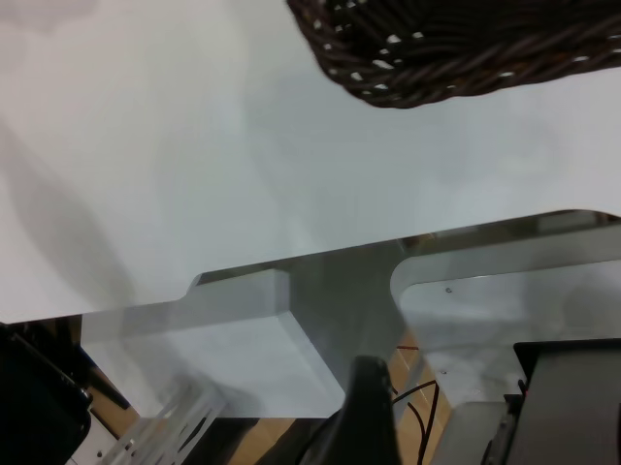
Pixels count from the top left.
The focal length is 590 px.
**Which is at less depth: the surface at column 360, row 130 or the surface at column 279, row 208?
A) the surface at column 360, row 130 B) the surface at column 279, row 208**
A)

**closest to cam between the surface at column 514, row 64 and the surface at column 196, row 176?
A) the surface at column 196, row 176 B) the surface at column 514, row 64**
B)

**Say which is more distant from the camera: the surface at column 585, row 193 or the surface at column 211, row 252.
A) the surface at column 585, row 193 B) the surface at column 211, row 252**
B)

